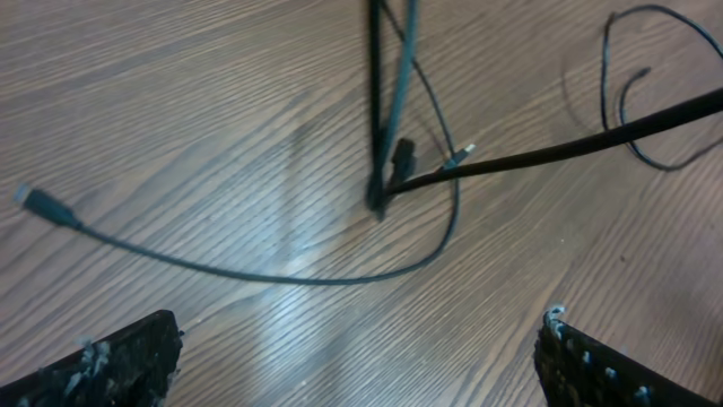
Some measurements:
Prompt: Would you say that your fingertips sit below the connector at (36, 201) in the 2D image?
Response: yes

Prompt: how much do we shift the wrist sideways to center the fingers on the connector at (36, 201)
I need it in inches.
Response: 8.9 inches to the left

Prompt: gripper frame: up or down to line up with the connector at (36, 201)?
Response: down

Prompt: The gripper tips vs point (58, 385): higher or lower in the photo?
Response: higher

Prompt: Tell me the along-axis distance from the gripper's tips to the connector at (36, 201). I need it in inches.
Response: roughly 6.2 inches

